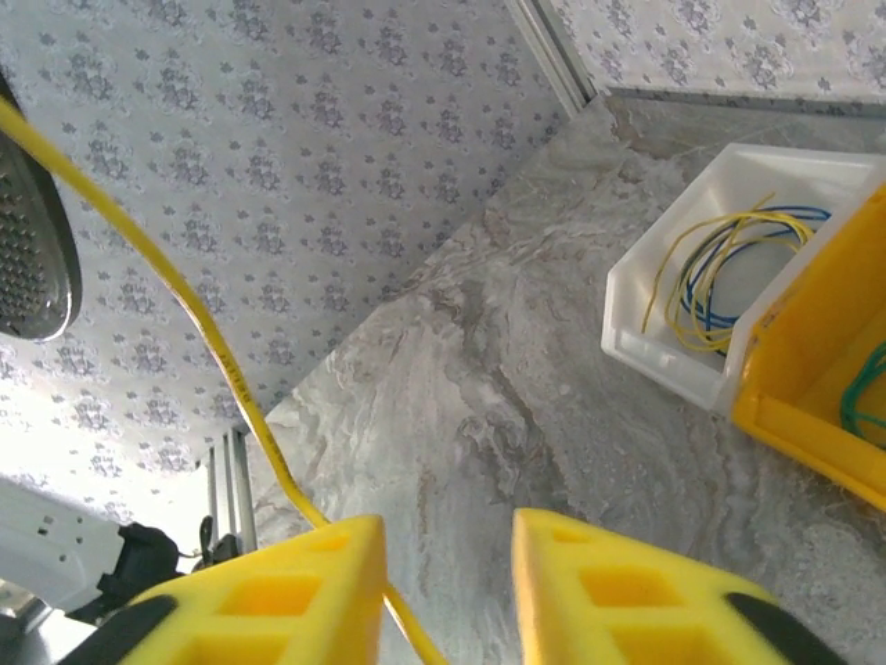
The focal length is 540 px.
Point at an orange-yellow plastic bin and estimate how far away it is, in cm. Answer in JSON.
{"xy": [813, 340], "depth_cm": 32.2}
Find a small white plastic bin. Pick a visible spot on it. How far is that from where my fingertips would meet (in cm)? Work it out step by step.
Where the fingertips would meet: at (450, 538), depth ≈ 9.3 cm
Small white plastic bin: at (832, 180), depth ≈ 35.6 cm
Ahead = object depth - fingertip depth = 35.6 - 9.3 = 26.3 cm
Right of the fingertips ≈ 25.7 cm
Down from the fingertips ≈ -13.7 cm
Straight-line distance = √(ahead² + right² + down²) = √(26.3² + 25.7² + (-13.7)²) = 39.2 cm
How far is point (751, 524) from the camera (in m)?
0.322
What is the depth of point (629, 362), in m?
0.410
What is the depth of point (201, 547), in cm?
66.0
